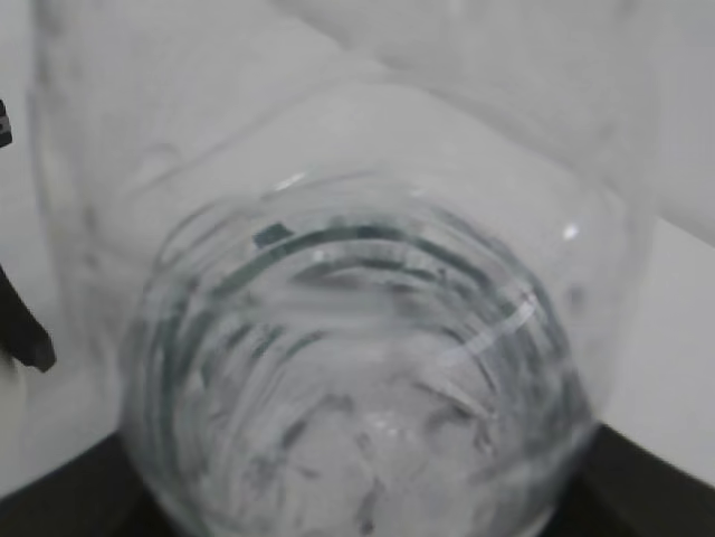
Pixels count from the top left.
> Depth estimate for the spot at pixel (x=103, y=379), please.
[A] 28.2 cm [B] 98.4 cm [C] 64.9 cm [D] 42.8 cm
A
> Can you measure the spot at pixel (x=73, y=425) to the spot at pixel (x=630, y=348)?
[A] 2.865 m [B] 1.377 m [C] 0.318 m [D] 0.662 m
C
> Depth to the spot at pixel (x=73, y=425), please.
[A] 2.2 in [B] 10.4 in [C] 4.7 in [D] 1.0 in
B
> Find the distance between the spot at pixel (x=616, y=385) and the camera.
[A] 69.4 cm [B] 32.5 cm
B
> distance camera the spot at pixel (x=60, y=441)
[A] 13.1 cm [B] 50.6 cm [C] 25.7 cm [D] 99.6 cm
C
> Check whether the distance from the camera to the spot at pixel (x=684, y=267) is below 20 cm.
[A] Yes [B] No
B
